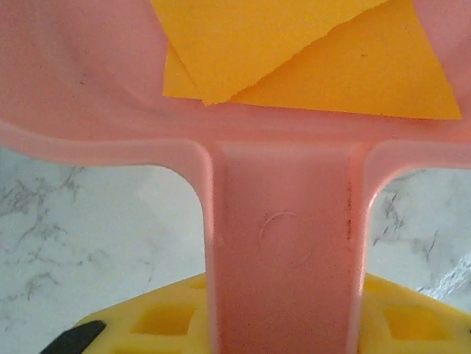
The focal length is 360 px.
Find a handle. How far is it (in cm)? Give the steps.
Pixel: (286, 209)
Opposite edges: (207, 269), (364, 269)
Size in the image = 364 - 207 = 157 px
Physical size ≈ 2.5 cm
Depth = focal length × physical size / size in the image = 360 × 2.5 / 157 = 5.7 cm
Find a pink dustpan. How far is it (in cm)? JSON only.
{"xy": [286, 180], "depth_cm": 5.5}
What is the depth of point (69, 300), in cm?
23.1
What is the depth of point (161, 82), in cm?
8.7
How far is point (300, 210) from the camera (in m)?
0.056
